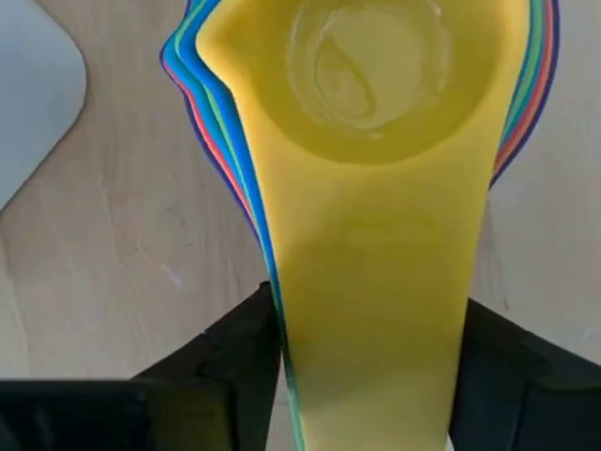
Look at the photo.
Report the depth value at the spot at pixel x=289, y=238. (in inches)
3.0 inches

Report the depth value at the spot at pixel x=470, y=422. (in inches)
2.9 inches

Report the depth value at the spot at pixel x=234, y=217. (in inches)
6.1 inches

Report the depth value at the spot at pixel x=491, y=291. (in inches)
5.6 inches

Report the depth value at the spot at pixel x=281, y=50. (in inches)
2.9 inches

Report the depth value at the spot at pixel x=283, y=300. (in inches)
3.2 inches

